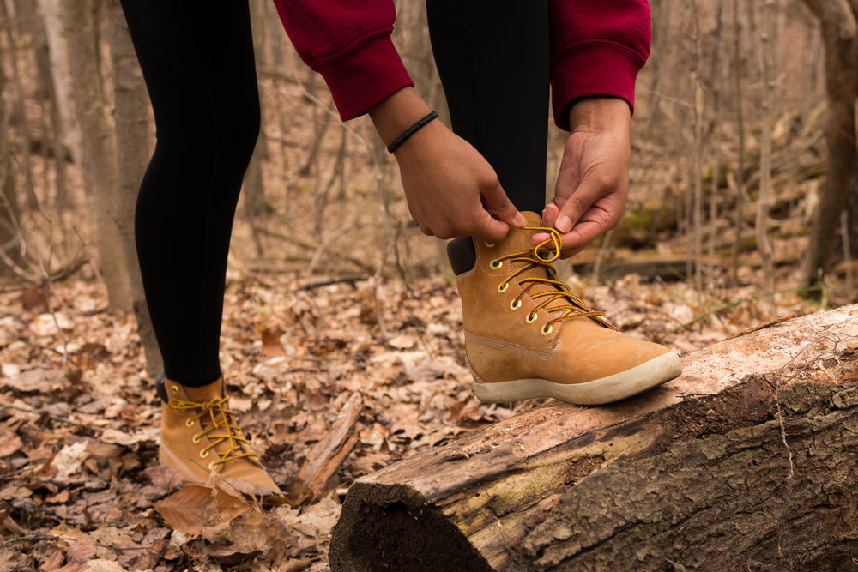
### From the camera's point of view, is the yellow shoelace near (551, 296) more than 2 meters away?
no

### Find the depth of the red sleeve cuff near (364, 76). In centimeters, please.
95.1 centimeters

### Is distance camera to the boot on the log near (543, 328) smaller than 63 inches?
yes

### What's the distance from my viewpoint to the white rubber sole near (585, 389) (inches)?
39.3 inches

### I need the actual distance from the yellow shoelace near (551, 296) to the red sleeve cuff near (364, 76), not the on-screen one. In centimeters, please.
37.9 centimeters

